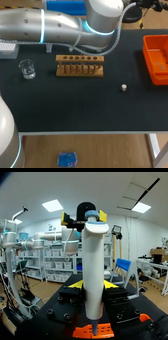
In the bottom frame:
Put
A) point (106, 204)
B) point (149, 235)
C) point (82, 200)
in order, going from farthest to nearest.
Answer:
point (149, 235), point (106, 204), point (82, 200)

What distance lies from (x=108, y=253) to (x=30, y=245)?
2.369 meters

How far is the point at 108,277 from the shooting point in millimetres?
840

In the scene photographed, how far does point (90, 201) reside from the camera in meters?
1.795

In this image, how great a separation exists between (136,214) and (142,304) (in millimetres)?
3254

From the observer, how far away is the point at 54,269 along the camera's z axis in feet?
7.818

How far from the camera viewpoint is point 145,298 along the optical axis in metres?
0.299

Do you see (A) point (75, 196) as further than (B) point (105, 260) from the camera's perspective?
No

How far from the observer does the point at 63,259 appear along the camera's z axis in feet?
9.114

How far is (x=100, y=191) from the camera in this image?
1.315 metres

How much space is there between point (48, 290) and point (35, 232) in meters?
2.856

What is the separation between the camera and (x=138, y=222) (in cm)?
240.3

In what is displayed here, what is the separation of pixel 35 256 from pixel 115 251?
3.074m

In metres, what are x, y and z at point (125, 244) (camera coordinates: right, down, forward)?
(1.618, -0.458, 2.524)

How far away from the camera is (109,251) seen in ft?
8.260

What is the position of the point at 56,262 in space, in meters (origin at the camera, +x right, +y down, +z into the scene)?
(-0.914, 0.228, 2.359)

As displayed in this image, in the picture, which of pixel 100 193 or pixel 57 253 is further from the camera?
pixel 57 253

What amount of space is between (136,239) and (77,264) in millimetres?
2565

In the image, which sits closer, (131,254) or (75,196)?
(75,196)

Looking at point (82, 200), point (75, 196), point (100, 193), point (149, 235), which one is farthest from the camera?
point (149, 235)

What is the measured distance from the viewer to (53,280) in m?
2.395

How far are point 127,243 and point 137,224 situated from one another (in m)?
1.114

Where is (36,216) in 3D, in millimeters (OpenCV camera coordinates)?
(-2160, -1682, 2402)
